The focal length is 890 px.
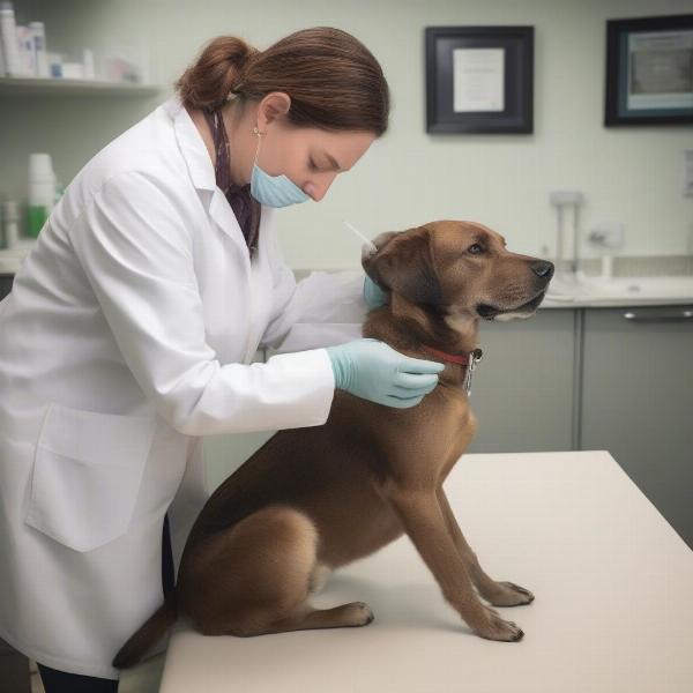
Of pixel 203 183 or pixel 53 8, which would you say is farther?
pixel 53 8

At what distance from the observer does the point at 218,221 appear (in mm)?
1231

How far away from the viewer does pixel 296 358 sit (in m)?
1.14

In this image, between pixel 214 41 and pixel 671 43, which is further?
pixel 671 43

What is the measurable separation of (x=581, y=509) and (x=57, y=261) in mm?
896

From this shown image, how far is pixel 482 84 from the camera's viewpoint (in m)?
3.23

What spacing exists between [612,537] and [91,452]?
0.78 meters

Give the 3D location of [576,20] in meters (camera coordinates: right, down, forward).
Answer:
(0.84, -1.19, 3.23)

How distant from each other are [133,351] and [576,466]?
2.93 feet

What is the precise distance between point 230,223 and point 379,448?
0.38m

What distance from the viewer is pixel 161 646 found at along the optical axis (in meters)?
1.26

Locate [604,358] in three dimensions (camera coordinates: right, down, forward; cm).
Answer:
(85, 4, 291)

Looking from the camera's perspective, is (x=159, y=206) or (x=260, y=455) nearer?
(x=159, y=206)

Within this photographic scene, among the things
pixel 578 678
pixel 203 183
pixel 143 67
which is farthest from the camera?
pixel 143 67

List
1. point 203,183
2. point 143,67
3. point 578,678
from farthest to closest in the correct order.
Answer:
point 143,67
point 203,183
point 578,678

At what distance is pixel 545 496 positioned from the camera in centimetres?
151

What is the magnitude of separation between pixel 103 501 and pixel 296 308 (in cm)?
50

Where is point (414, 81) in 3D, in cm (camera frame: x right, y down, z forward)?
(25, -98, 327)

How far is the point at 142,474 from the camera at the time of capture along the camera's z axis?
122cm

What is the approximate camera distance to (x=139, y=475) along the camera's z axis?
3.97ft

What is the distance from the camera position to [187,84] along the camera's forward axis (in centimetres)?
127

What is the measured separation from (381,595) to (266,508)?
210 mm

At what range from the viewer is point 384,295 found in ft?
4.56
